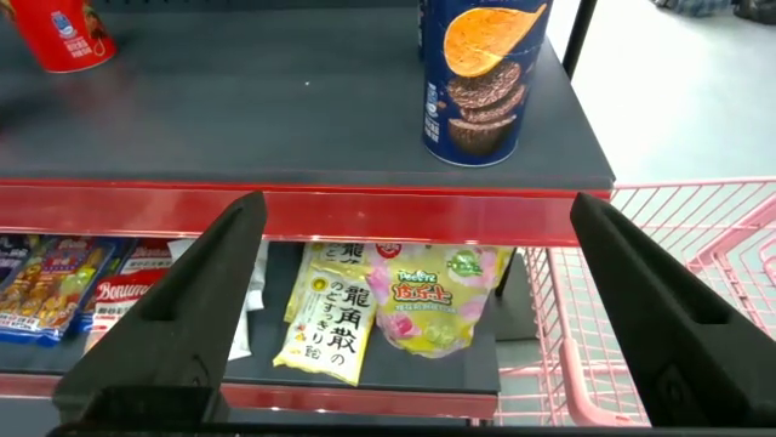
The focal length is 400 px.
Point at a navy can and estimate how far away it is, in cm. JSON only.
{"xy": [483, 34], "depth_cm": 19.9}
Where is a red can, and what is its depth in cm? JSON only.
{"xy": [61, 26], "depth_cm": 34.9}
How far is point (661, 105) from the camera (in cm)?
203.6
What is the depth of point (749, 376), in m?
0.067
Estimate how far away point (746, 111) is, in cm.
199.1
